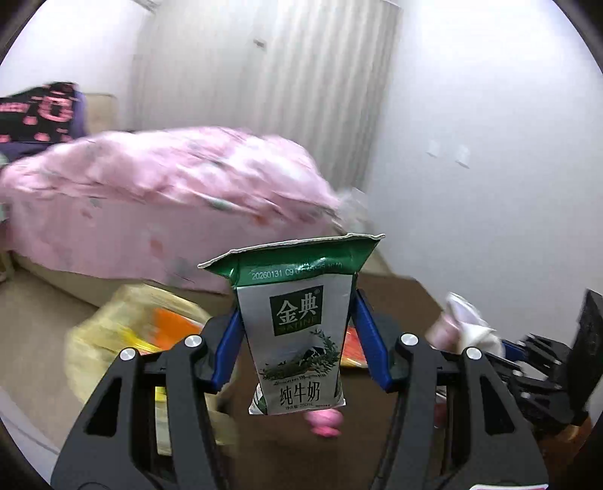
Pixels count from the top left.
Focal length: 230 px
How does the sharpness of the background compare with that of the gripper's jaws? The background is noticeably blurrier.
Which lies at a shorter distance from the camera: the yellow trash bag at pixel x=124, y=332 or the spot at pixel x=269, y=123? the yellow trash bag at pixel x=124, y=332
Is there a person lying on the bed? No, there is no person visible on the bed.
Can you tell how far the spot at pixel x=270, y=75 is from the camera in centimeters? ~181.0cm
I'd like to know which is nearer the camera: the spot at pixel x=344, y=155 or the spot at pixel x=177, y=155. the spot at pixel x=177, y=155
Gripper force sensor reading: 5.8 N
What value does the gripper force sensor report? The gripper force sensor reports 5.8 N.
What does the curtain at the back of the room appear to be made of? The curtain appears to be made of fabric.
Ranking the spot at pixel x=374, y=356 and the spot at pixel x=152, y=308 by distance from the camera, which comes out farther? the spot at pixel x=152, y=308
